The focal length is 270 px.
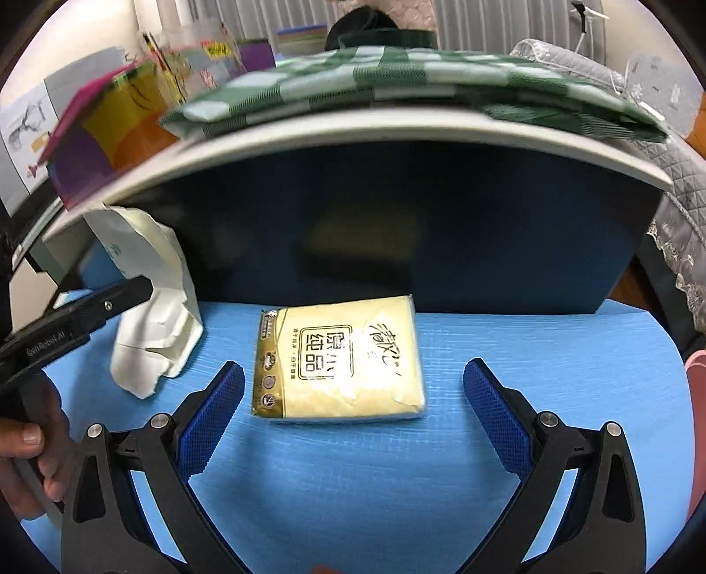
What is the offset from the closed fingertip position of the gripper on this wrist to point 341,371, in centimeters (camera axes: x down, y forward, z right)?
(-0.5, -2.7, -0.6)

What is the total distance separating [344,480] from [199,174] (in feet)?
0.479

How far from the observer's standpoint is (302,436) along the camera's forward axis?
111 millimetres

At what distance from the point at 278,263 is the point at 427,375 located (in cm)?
9.1

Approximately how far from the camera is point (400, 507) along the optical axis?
3.35 inches

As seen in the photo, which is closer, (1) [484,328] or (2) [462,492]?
(2) [462,492]

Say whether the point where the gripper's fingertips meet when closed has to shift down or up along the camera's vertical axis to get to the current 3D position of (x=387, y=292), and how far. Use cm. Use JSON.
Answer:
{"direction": "up", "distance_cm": 3.5}

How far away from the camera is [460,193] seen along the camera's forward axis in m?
0.088

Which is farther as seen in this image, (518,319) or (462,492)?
(518,319)

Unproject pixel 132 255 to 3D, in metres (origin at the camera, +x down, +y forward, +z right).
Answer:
(-0.023, 0.132, -0.144)

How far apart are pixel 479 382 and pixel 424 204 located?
2.82 inches

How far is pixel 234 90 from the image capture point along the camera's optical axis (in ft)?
0.367

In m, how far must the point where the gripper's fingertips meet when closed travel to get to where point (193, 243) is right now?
0.108

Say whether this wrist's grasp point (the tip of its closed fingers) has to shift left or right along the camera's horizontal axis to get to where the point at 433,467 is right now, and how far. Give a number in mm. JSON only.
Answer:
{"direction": "right", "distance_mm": 33}

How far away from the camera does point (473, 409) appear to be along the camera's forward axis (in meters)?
0.106

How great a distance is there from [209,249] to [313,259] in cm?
6.0

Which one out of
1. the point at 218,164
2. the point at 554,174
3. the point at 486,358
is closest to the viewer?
the point at 554,174

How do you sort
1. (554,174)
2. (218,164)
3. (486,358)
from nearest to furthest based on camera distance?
1. (554,174)
2. (218,164)
3. (486,358)

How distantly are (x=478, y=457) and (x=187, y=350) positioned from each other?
0.549ft

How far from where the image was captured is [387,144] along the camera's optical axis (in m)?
0.079

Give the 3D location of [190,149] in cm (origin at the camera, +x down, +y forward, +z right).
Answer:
(-7.1, 10.6, -8.2)

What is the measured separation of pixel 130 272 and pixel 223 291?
0.266ft

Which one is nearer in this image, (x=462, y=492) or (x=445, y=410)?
(x=462, y=492)

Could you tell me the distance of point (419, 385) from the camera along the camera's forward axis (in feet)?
0.321

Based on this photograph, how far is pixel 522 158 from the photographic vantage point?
7.1cm

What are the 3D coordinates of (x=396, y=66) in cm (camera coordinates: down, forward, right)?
(-8.3, 7.4, 1.6)

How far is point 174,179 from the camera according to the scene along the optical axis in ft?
0.324
